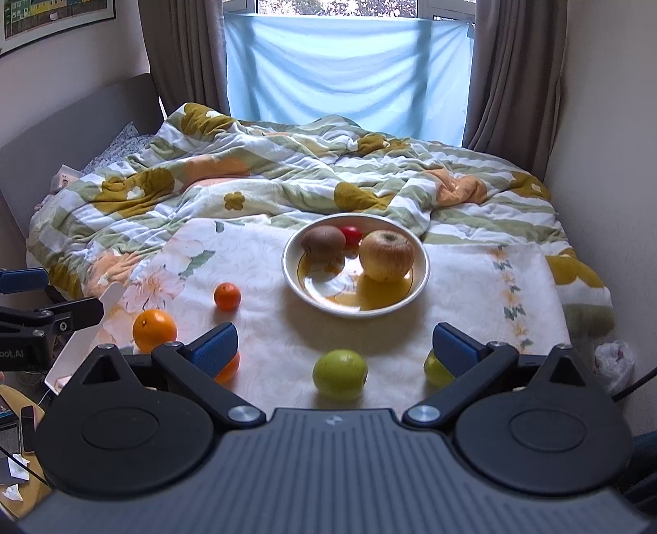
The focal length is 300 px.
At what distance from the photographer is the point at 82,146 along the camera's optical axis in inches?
37.73

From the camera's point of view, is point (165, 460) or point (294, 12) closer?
point (165, 460)

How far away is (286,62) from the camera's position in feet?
4.545

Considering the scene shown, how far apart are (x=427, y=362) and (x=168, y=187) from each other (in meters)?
1.022

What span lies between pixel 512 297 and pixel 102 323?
1.956 feet

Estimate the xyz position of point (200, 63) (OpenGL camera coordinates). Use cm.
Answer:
(-68.2, 97.5, -125.9)

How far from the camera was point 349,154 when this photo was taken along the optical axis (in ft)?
3.875

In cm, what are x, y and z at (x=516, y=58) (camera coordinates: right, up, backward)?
(81.0, 85.0, -96.0)

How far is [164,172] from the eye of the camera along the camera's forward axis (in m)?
0.958

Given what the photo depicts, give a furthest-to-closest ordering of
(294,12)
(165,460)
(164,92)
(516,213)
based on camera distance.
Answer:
(164,92)
(294,12)
(516,213)
(165,460)

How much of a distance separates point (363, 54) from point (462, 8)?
1.913ft

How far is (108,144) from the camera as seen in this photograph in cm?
111.1

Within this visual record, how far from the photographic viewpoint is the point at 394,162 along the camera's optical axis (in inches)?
42.82

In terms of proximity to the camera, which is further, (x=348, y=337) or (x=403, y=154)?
(x=403, y=154)

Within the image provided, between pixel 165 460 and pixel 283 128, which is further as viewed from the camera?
pixel 283 128

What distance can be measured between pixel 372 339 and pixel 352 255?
143mm

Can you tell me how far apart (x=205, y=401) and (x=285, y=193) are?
857 mm

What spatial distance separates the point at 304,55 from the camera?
1.348m

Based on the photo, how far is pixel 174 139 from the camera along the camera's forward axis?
1069mm

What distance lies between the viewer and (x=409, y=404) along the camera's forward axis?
0.286 metres

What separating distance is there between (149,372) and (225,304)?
12.03 inches

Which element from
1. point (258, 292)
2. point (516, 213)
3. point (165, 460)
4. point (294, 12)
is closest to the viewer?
point (165, 460)

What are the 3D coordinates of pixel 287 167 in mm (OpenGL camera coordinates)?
(-153, 289, -1014)
